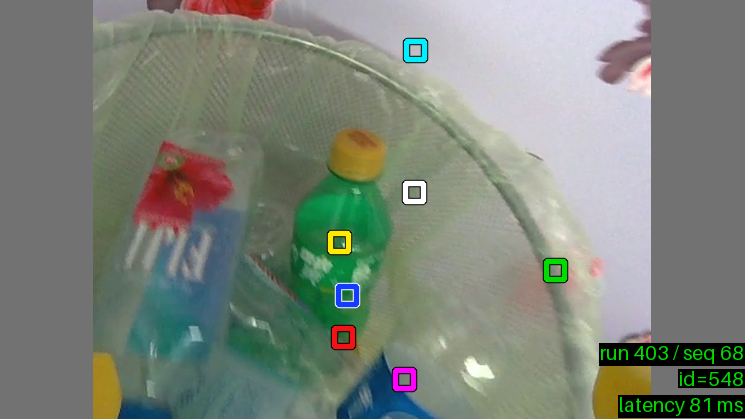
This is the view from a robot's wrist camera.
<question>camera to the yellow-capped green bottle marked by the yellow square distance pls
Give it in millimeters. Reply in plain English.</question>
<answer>In camera coordinates, the yellow-capped green bottle marked by the yellow square has a depth of 280 mm.</answer>
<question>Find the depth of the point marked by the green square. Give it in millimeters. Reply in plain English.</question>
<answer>In camera coordinates, the point marked by the green square has a depth of 250 mm.</answer>
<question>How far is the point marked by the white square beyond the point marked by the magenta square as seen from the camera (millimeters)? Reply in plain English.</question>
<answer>Relative to the point marked by the magenta square, the point marked by the white square is further back by 76 mm.</answer>
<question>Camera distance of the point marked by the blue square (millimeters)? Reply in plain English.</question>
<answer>The scene depth at the point marked by the blue square is 298 mm.</answer>
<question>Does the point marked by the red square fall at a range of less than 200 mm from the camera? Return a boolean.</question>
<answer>false</answer>
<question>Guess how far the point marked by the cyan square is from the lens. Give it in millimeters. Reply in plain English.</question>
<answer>The camera is separated from the point marked by the cyan square by 330 mm.</answer>
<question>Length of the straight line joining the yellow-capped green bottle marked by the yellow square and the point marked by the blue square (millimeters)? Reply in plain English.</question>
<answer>From the yellow-capped green bottle marked by the yellow square to the point marked by the blue square it is 39 mm.</answer>
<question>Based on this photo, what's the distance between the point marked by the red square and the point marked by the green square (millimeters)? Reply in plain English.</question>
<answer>The segment joining the point marked by the red square and the point marked by the green square has a length of 144 mm.</answer>
